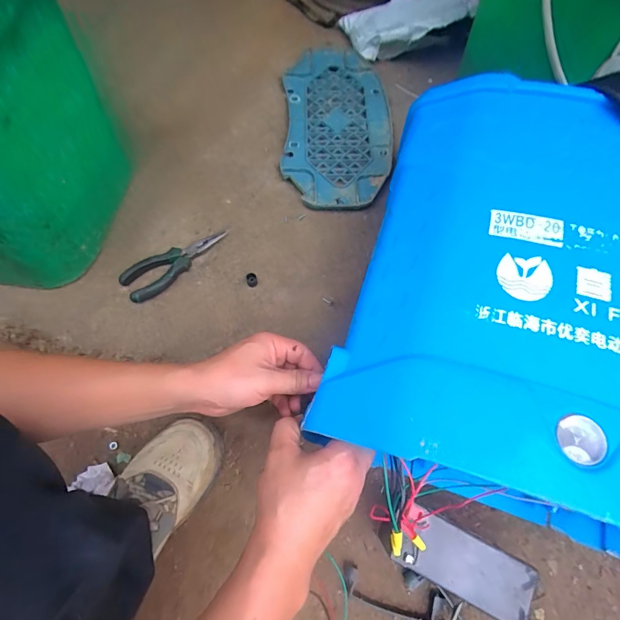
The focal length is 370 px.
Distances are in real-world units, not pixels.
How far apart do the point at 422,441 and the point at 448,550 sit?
0.780 feet

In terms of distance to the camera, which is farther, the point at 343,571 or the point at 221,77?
the point at 221,77

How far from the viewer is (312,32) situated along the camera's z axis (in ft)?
2.482

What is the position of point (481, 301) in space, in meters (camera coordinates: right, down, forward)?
(0.142, -0.007, 0.309)

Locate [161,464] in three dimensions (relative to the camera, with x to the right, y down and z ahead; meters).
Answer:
(-0.193, 0.200, 0.482)

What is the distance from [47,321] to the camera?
0.500 metres

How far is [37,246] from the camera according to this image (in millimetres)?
452

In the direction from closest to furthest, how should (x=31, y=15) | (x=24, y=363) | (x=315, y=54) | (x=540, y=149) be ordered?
1. (x=24, y=363)
2. (x=540, y=149)
3. (x=31, y=15)
4. (x=315, y=54)

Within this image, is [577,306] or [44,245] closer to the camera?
[577,306]

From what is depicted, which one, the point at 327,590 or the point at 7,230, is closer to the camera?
the point at 7,230

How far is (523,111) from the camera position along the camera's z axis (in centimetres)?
38.4

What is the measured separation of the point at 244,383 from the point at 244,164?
0.401 meters

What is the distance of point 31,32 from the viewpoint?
0.401m

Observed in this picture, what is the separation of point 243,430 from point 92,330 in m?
0.250

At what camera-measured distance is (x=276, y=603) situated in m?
0.247

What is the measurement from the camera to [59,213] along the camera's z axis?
45.1 cm

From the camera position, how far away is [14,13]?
378 mm

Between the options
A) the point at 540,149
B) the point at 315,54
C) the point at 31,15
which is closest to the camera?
the point at 540,149

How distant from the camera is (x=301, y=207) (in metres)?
0.561

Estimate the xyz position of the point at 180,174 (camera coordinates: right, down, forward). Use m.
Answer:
(-0.210, -0.218, 0.600)

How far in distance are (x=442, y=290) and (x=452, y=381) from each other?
8.4 centimetres

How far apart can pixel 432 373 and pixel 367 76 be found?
59.8 cm

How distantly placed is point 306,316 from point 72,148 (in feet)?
1.206
